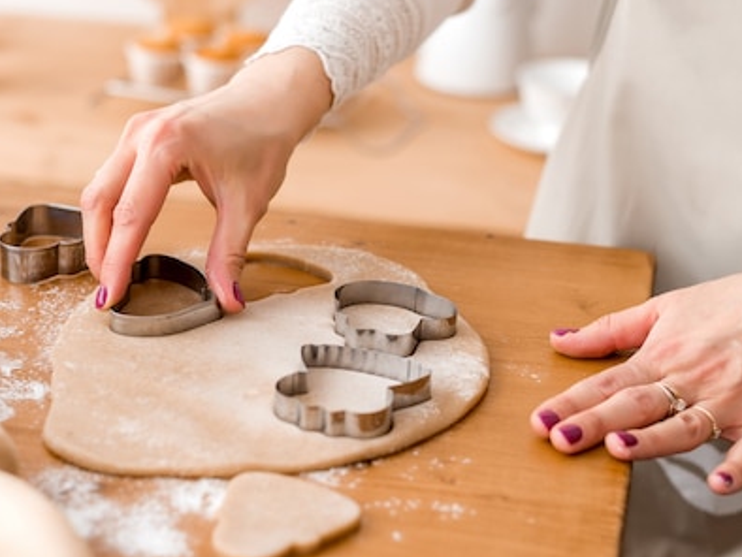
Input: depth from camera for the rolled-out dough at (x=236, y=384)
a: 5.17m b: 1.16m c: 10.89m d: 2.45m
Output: b
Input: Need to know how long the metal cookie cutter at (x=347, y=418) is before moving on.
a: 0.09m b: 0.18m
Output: a
